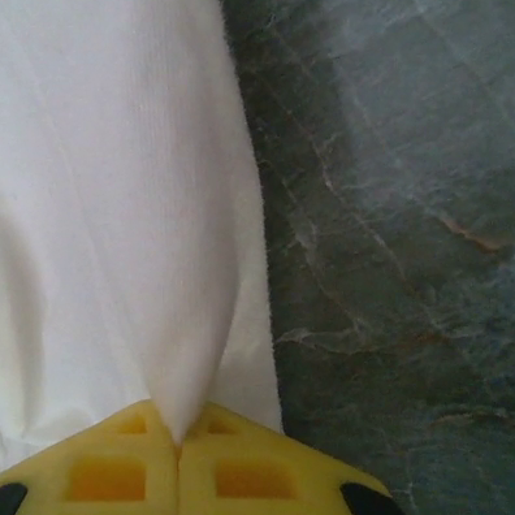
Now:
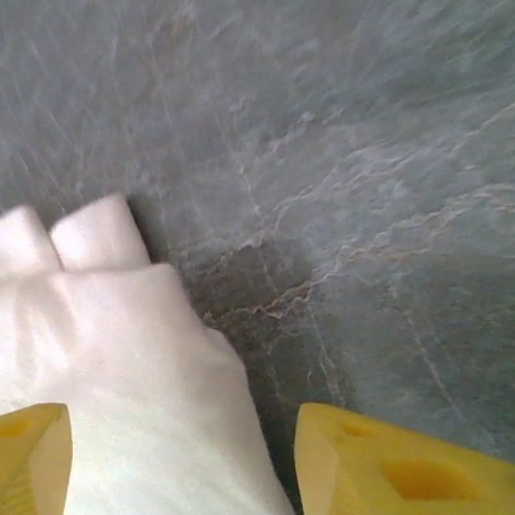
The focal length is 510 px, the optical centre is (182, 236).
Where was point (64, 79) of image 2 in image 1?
out of view
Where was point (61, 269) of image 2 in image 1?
out of view
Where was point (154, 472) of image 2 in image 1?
out of view
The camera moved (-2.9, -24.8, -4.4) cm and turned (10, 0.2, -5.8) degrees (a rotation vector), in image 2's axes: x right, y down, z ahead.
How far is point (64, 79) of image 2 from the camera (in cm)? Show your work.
Match in image 1: out of view, so can't triangulate
Depth by eye ≈ 17.8 cm
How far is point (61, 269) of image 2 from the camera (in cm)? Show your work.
Match in image 1: out of view, so can't triangulate
Depth by eye ≈ 16.4 cm
